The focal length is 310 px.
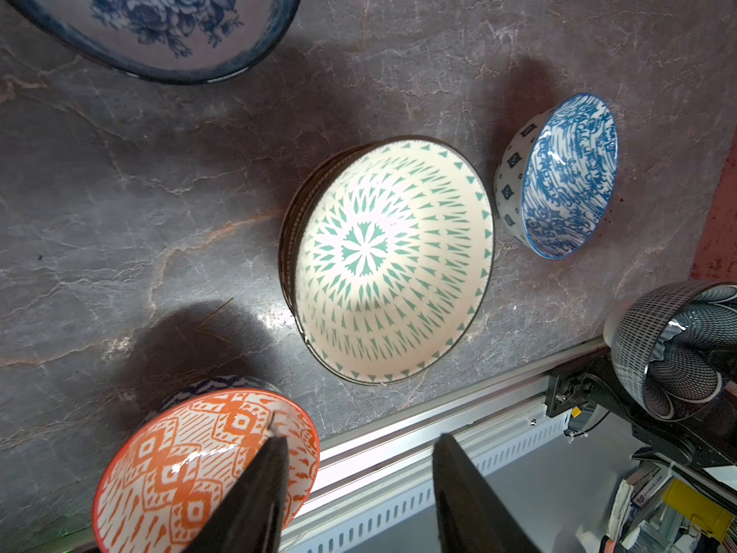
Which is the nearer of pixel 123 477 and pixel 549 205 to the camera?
pixel 123 477

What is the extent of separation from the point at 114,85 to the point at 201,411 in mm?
183

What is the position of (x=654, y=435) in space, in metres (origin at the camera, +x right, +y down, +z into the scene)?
(0.316, 0.164, 0.354)

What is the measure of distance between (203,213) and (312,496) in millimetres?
249

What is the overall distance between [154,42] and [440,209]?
16.3 cm

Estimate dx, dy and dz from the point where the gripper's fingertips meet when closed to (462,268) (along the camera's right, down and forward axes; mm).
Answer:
(59, -54, 92)

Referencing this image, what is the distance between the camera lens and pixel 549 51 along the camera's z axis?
279mm

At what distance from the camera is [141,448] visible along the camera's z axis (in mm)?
178

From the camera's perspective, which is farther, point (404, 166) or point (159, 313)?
point (159, 313)

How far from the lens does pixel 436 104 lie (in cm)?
24.1

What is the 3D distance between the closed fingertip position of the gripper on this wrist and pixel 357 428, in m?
0.214

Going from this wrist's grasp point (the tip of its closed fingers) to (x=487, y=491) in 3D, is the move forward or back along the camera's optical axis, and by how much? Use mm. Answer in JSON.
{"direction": "back", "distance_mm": 23}

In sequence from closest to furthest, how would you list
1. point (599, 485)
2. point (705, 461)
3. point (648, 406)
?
point (648, 406) < point (705, 461) < point (599, 485)

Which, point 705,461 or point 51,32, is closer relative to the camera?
point 51,32

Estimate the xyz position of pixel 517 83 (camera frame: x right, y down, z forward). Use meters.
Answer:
(0.129, -0.157, 0.272)

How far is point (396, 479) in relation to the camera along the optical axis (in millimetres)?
332

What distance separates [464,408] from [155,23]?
39.1cm

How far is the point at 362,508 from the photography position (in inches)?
12.49

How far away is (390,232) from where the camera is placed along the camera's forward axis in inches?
7.88

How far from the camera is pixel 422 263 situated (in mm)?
205

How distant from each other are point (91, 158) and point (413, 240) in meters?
0.182

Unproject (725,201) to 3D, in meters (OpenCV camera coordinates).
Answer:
(0.599, -0.119, 0.539)

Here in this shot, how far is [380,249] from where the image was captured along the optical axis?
201mm

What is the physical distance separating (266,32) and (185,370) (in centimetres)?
19.0

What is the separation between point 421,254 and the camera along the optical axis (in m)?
0.204

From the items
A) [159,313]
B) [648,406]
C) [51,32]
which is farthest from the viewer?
[648,406]

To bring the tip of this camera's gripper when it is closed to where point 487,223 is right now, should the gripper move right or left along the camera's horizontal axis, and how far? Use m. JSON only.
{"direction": "right", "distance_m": 0.067}
